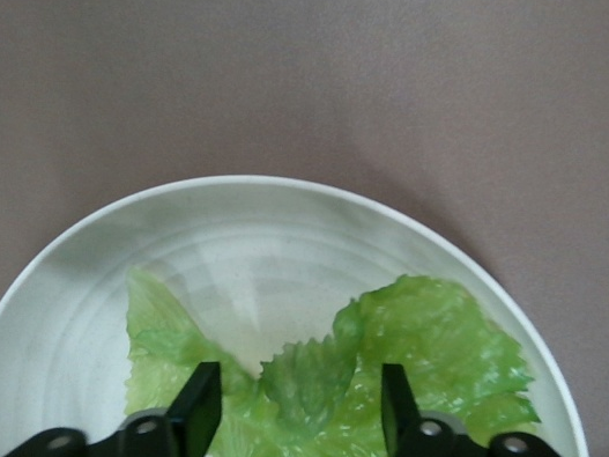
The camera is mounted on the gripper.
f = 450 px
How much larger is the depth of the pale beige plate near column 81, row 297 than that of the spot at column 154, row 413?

about 4.7 cm

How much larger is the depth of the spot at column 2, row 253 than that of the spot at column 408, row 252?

about 5.0 cm

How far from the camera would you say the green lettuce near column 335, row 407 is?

about 15.9 cm

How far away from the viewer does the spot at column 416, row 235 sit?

about 13.8 cm

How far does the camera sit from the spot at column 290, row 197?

about 14.6 cm

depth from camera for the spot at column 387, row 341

about 15.0 cm

